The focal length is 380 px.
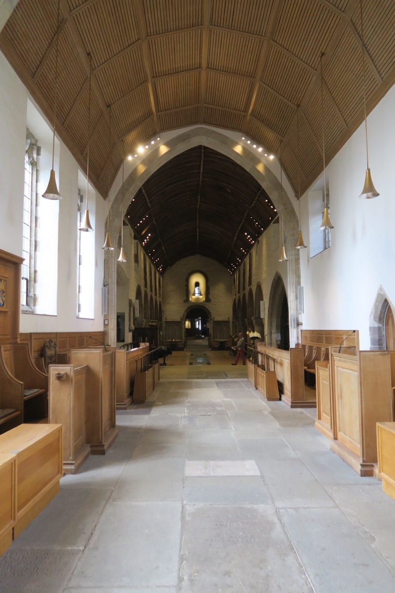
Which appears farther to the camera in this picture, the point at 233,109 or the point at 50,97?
the point at 233,109

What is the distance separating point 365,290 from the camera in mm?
6742

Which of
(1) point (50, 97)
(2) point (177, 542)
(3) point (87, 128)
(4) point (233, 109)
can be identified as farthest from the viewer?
(4) point (233, 109)

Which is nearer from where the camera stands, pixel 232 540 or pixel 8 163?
pixel 232 540

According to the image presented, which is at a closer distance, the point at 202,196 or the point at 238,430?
the point at 238,430

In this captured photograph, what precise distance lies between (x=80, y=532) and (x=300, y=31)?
793 centimetres

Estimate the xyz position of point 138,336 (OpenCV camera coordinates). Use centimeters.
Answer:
(-236, 158, 1513)

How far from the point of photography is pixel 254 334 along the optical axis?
12477 millimetres

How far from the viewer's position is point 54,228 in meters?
6.85

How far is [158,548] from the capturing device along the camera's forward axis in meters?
2.21

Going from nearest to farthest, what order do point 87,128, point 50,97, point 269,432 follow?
point 269,432
point 50,97
point 87,128

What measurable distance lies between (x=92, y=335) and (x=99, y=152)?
4297 mm

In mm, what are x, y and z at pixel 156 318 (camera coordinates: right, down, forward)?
(-2569, 1416, 23953)

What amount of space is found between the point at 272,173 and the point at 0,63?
752cm

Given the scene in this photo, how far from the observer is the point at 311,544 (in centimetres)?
224

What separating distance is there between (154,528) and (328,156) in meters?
8.15

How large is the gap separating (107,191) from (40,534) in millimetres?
9088

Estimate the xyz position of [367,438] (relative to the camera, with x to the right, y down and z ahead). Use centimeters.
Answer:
(152, 127, 339)

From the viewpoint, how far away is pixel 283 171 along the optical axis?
10.7m

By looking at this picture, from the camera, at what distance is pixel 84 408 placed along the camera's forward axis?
389 centimetres

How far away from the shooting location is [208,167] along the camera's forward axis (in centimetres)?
1416

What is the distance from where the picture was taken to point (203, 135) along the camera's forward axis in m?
10.9

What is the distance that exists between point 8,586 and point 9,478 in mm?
534
